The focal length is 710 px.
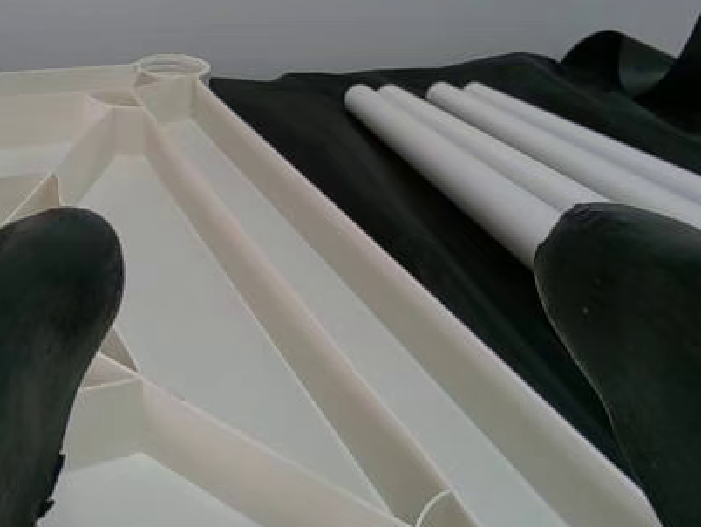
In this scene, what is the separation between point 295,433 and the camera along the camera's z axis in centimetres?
24.3

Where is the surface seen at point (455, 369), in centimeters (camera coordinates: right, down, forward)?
(3.7, 3.7, 26.3)

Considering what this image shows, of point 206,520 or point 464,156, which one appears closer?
point 206,520

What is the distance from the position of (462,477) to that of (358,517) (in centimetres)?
4.1

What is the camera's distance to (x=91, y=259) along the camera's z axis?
8.8cm

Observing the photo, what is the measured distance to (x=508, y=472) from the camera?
23.6 cm

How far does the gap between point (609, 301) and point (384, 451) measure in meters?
0.157

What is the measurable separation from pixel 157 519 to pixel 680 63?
23.91 inches

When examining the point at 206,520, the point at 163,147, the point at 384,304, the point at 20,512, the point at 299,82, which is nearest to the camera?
the point at 20,512

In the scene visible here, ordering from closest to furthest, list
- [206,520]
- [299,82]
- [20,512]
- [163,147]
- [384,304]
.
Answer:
[20,512]
[206,520]
[384,304]
[163,147]
[299,82]

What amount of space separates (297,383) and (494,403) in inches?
2.71

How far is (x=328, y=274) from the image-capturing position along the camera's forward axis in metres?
0.324

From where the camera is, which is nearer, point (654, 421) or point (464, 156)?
point (654, 421)

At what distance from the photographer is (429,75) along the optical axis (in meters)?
0.638

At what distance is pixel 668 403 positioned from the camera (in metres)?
0.080

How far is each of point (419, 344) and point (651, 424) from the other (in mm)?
197

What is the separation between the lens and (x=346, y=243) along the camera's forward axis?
322mm

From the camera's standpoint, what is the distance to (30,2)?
0.466 m

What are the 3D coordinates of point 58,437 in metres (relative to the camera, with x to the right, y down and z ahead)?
(-0.035, 0.021, 0.083)

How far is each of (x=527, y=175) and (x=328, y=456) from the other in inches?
10.02

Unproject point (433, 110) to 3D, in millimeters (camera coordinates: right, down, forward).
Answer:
(59, -110, 511)

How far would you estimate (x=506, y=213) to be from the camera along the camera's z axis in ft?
1.261

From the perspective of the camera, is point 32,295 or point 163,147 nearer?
point 32,295
